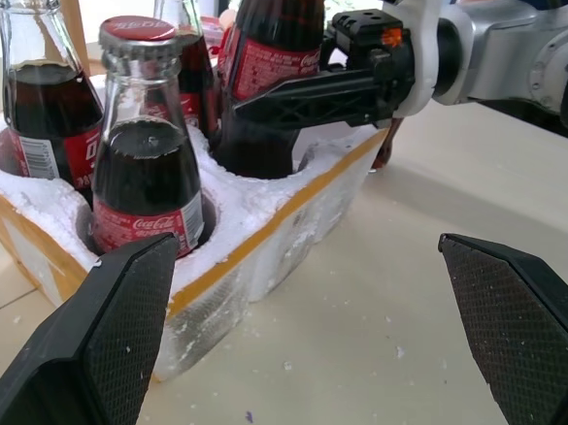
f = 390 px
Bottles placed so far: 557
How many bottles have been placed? So far, 557 bottles have been placed.
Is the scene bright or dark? The scene is bright and well lit.
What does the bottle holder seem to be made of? It seems to be made of white foam, with tape around its edges.
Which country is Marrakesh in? Morocco
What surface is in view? A smooth, pale surface that looks like a tabletop, with a few small specks on it.
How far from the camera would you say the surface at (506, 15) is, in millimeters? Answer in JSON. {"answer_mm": 234}
